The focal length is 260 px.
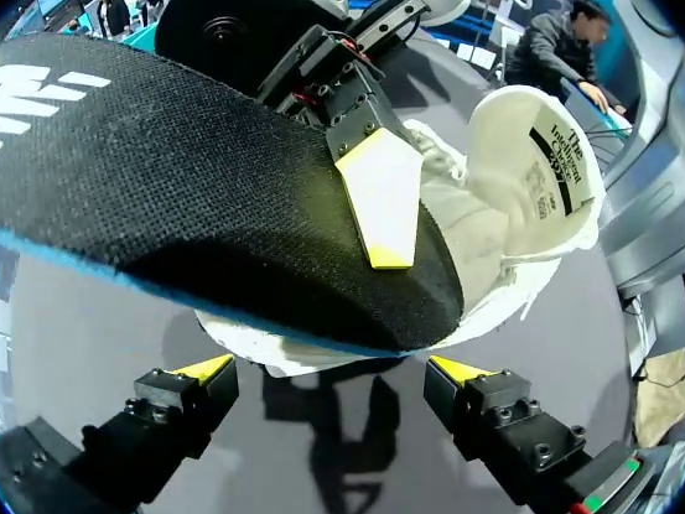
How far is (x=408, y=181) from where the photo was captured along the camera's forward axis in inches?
2.99

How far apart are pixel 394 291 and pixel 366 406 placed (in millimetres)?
132

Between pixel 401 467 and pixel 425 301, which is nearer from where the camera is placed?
pixel 425 301

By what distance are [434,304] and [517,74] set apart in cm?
157.0

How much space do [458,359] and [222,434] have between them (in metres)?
0.194

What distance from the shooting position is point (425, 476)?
14.1 centimetres

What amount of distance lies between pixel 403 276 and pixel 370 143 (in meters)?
0.043

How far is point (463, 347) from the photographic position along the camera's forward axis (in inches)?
7.22

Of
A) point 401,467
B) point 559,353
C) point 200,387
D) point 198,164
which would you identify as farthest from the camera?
point 559,353

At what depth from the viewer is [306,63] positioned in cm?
8.9

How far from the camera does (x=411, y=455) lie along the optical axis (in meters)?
0.150

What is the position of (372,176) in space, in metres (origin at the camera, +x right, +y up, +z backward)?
(0.008, 0.023, -0.072)

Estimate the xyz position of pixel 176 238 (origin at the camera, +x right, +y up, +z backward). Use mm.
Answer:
(-29, 3, -39)

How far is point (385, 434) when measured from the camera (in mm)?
158

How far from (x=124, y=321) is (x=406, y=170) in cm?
26.8

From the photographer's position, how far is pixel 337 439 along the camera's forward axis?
0.156 meters

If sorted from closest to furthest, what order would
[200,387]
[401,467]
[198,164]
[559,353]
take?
1. [198,164]
2. [200,387]
3. [401,467]
4. [559,353]

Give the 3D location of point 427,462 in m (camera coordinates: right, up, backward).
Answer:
(0.065, -0.156, -0.146)

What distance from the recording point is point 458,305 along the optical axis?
0.105 meters

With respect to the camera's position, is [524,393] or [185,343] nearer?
[524,393]

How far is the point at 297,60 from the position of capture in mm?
90

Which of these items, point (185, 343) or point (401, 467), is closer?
point (401, 467)

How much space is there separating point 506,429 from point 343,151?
0.092m
